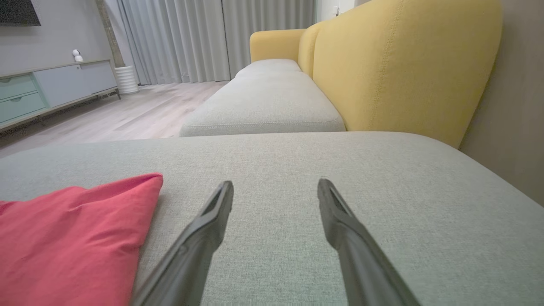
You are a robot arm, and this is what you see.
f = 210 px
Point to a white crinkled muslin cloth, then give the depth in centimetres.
The camera can't see the white crinkled muslin cloth from here.
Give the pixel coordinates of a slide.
This photo doesn't show any slide.
